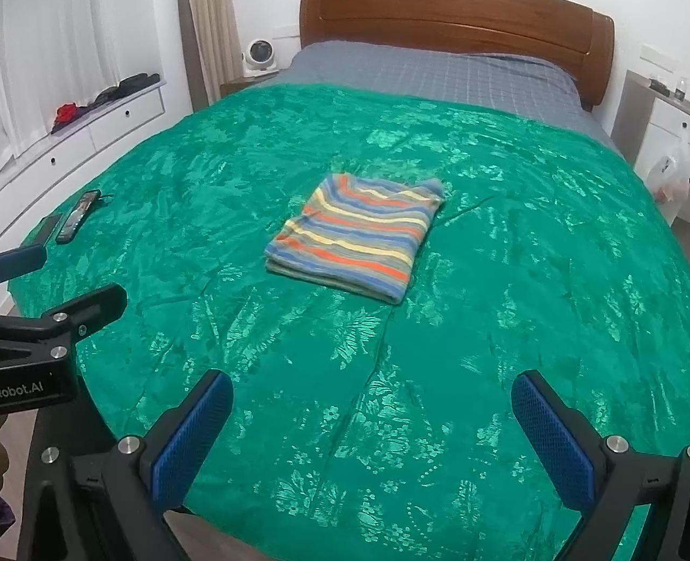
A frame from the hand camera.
**Check: the bedspread at (527, 285) nearer than 30 in to camera? Return a boolean.**
true

**Between the point at (498, 492) and the point at (647, 312), how much farther out is the latter? Answer in a sentence.**
It's 4.1 in farther away.

**Guess how far the point at (474, 433) is from the lens. Tell me briefly.**
Around 10.3 in.

**How far into the scene is the point at (502, 59), counting from the camera? Tell me briefly.**
About 46.7 in.

